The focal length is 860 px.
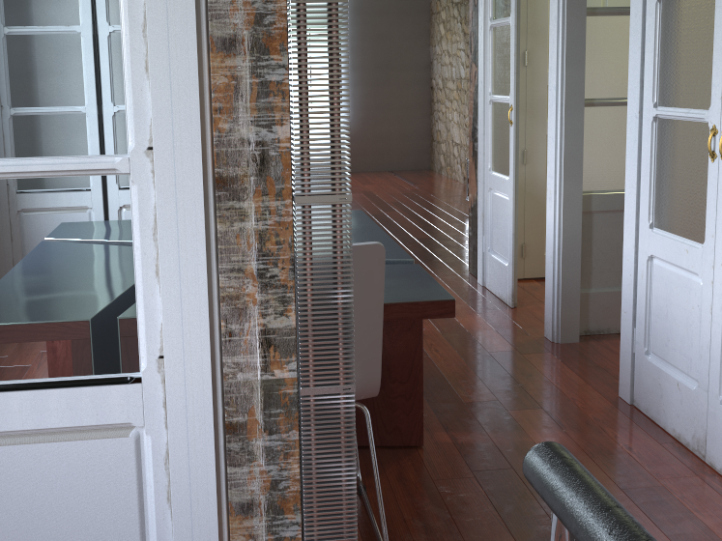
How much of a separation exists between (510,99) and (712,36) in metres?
1.93

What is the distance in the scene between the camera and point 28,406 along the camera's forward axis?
1728 millimetres

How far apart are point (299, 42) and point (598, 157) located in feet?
9.43

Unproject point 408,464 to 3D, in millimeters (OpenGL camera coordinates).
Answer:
(161, -661, -3010)

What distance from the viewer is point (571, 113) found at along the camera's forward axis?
13.2ft

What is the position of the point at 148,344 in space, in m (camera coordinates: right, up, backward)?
(-0.43, -0.15, -1.74)

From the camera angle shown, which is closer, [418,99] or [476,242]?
[476,242]

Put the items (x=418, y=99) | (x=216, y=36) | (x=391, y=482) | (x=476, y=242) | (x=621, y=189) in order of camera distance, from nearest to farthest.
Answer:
(x=216, y=36) < (x=391, y=482) < (x=621, y=189) < (x=476, y=242) < (x=418, y=99)

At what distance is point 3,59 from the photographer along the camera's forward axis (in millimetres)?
1585

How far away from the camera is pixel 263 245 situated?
1710mm

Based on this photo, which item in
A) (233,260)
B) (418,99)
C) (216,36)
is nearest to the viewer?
(216,36)

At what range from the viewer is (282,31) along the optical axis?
1621 millimetres

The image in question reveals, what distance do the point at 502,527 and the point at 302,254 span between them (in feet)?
4.27

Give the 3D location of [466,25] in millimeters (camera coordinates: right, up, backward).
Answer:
(1198, 2777, -9573)

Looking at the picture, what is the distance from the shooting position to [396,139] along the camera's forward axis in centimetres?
1151

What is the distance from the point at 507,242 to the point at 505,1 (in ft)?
4.42

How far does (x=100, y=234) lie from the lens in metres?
1.69

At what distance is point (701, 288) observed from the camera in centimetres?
296

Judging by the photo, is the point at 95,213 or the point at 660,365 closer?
the point at 95,213

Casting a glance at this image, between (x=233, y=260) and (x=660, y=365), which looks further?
(x=660, y=365)

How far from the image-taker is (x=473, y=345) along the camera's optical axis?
425cm

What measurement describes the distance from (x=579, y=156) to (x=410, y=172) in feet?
24.0

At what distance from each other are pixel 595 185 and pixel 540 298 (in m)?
1.03
